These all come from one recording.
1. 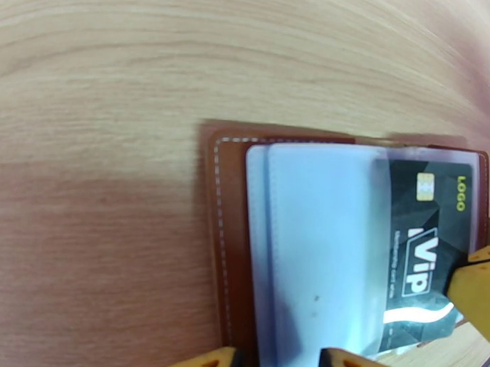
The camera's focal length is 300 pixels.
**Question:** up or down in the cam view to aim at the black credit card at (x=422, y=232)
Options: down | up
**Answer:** up

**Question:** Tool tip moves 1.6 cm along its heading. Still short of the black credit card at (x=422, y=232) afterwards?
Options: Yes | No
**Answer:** Yes

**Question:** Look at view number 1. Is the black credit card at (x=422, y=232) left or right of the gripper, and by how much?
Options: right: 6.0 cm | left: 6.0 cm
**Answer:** right: 6.0 cm

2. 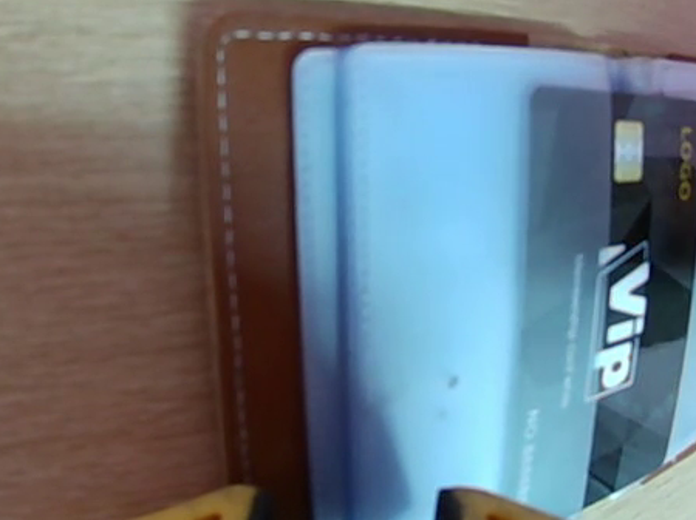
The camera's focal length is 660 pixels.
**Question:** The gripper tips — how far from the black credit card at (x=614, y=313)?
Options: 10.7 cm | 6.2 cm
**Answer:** 6.2 cm

